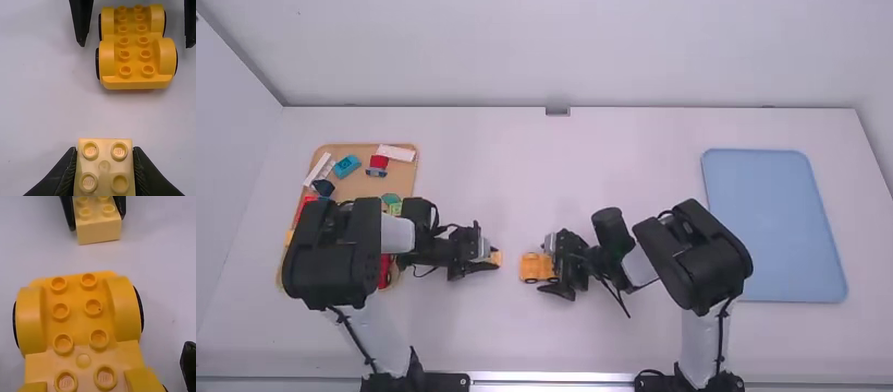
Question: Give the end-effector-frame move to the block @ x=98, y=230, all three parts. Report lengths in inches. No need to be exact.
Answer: 0 inches to the right; 2 inches up; 3 inches forward

